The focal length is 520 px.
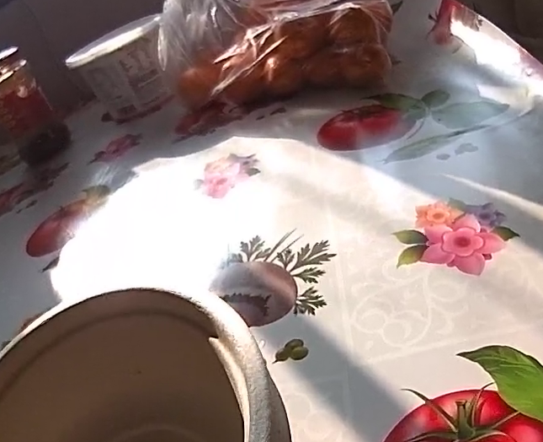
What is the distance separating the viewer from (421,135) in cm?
32.2

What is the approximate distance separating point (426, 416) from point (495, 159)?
167mm

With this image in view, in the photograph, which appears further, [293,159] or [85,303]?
[293,159]

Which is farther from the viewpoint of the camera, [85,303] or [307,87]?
[307,87]

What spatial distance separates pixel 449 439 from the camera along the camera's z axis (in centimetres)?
15.8

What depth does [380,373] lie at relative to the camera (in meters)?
0.191

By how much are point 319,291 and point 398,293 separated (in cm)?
3.8

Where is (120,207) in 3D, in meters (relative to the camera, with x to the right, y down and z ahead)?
(-0.113, -0.012, 0.381)

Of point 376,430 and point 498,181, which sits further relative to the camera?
point 498,181

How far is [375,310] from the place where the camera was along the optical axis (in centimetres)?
21.7

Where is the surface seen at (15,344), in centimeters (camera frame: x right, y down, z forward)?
(-9.8, 4.4, 17.8)

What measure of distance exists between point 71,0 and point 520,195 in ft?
2.250

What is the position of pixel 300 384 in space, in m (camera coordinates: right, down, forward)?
(0.012, 0.064, 0.199)

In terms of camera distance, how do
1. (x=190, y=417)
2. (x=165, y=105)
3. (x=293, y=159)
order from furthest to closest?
(x=165, y=105)
(x=293, y=159)
(x=190, y=417)

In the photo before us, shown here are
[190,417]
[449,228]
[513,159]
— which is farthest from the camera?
[513,159]

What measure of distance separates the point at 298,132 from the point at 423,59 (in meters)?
0.137

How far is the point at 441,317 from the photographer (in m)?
0.202

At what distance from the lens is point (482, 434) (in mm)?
155

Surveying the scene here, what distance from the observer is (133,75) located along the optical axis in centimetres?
52.3

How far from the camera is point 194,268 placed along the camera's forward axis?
28.4 centimetres

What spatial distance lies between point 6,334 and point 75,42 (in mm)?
554

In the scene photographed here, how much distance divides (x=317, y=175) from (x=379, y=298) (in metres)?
0.117

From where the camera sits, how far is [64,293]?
31.6cm
